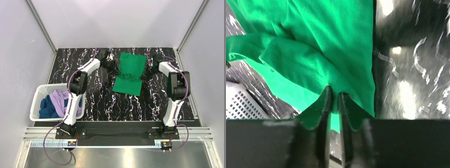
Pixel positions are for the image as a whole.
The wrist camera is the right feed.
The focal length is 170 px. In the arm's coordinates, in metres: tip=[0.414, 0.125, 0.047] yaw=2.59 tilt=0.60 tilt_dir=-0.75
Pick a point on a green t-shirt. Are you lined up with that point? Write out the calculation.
Green t-shirt: at (317, 12)
Spot straight below the gripper: (346, 75)
Gap right in the image ≈ -0.033 m
Gap up in the image ≈ 0.052 m
Image right, in the arm's axes = (cos(yaw), sin(yaw)) = (cos(2.59), sin(2.59)) = (-0.852, 0.524)
Image up, in the arm's axes = (-sin(yaw), cos(yaw)) = (-0.524, -0.852)
Move = gap right × image right + gap up × image up = -0.033 × (-0.852, 0.524) + 0.052 × (-0.524, -0.852) = (0.001, -0.062) m
Target = tip + move = (0.414, 0.125) + (0.001, -0.062) = (0.415, 0.063) m
Length of the move = √(0.001² + (-0.062)²) = 0.062 m
Lined up (within 0.02 m)? 0.062 ≥ 0.02, so no
